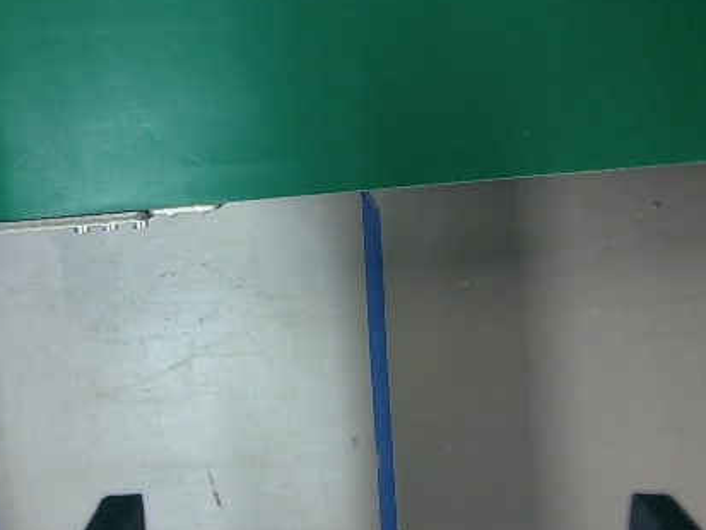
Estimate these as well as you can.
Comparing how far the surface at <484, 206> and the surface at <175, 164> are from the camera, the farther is the surface at <484, 206>.
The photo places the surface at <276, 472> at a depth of 47.5 cm.
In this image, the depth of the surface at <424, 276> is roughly 45.2 cm.
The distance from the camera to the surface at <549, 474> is 48.0 cm.
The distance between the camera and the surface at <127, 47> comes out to 35.7 cm.
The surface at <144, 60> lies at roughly 35.9 cm from the camera.
